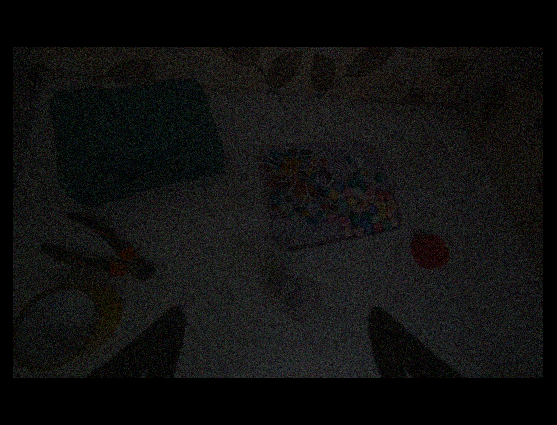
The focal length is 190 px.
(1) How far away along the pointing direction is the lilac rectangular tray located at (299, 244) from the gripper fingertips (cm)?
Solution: 24 cm.
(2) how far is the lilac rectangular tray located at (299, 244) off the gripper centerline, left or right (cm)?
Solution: 4 cm to the right.
